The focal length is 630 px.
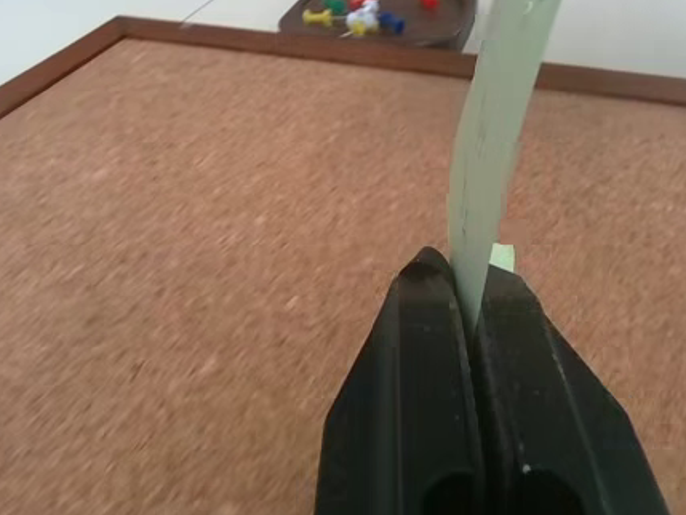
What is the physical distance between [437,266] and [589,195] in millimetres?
109

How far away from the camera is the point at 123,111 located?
0.240 m

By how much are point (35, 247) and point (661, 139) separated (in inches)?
7.63

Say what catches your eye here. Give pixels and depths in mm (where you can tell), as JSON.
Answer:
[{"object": "wood-framed cork board", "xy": [128, 299], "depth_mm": 164}, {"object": "pale green paper note", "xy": [506, 91]}, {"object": "reddish-brown tray", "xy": [389, 3], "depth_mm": 305}]

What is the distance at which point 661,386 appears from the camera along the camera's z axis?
12.9cm

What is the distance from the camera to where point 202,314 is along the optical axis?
158mm

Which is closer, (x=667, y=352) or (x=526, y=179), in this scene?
(x=667, y=352)

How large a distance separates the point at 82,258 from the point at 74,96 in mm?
102

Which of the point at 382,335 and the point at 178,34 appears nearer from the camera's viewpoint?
the point at 382,335

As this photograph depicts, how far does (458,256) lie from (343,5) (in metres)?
0.242

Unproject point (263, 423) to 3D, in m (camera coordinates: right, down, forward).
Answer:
(-0.016, 0.034, 0.134)

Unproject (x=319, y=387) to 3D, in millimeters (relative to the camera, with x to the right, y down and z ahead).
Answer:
(-5, 28, 139)

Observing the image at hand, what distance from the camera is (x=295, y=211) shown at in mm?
185

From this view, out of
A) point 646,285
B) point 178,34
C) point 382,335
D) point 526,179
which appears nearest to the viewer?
point 382,335

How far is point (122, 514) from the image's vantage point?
123mm

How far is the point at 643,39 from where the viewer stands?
26.3 centimetres

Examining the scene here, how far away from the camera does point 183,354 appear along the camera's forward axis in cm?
15.0

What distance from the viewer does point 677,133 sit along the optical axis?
197mm
